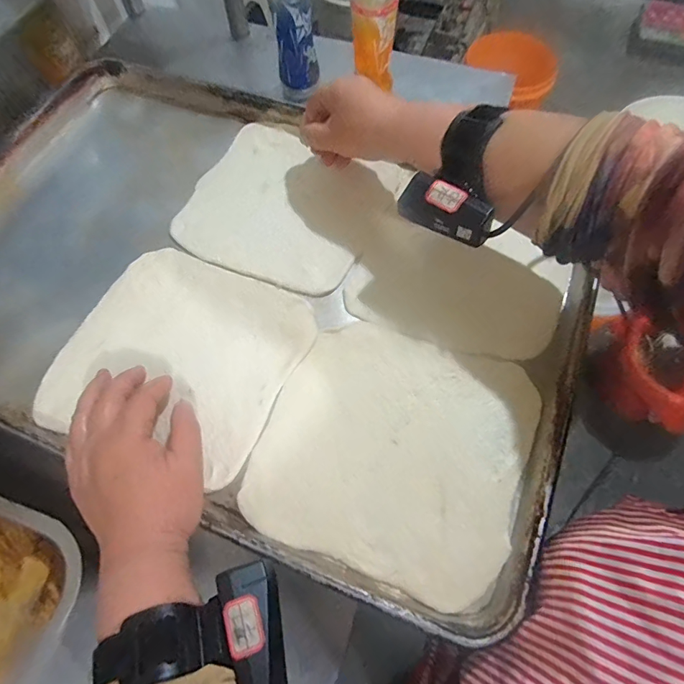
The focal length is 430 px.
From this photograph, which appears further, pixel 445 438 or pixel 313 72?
pixel 313 72

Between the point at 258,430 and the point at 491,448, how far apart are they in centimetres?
18.4

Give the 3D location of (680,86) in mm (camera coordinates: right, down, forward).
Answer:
(1626, -1228, 2080)

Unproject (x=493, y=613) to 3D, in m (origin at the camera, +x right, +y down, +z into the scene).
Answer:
(0.100, 0.179, 0.285)

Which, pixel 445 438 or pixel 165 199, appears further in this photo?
pixel 165 199

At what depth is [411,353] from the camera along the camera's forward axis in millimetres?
369

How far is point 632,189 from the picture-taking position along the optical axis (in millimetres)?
252

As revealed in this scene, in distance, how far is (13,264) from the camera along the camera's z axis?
433 mm

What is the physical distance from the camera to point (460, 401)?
1.138 ft

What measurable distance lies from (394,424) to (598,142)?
23.3 cm

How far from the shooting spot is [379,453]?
1.116 ft

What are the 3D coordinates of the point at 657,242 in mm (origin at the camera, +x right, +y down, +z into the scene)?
(184, -58, 253)

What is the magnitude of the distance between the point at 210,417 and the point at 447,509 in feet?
0.651

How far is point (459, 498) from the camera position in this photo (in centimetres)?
32.2

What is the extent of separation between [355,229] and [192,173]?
200 millimetres

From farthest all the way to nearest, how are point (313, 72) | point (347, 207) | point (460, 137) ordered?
point (313, 72), point (347, 207), point (460, 137)

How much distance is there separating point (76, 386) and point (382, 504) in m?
0.274

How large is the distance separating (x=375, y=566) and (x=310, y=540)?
0.049 meters

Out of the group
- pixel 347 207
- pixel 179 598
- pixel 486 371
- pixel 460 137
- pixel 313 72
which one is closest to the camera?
pixel 179 598

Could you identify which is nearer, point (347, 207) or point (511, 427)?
point (511, 427)

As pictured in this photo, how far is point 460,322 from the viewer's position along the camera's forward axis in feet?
1.232

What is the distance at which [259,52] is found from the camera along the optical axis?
87.0 cm

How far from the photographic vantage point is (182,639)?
23.9cm
